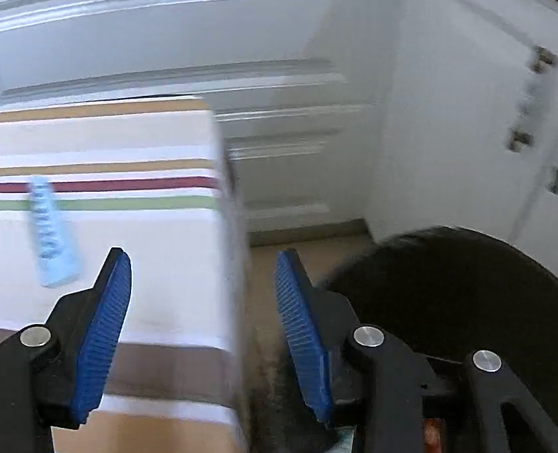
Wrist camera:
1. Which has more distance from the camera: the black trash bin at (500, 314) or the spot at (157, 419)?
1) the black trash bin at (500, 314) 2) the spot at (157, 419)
1
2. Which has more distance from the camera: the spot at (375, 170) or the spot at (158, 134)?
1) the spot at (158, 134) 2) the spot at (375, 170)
2
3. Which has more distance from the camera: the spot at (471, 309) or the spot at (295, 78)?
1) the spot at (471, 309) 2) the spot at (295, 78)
2
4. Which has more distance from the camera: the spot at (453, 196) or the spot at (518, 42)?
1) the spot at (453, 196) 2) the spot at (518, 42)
1
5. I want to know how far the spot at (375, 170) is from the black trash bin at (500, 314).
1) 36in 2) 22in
2
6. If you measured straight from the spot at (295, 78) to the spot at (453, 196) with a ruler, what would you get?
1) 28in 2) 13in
2
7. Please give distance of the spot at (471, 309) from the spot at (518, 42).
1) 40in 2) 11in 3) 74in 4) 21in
2
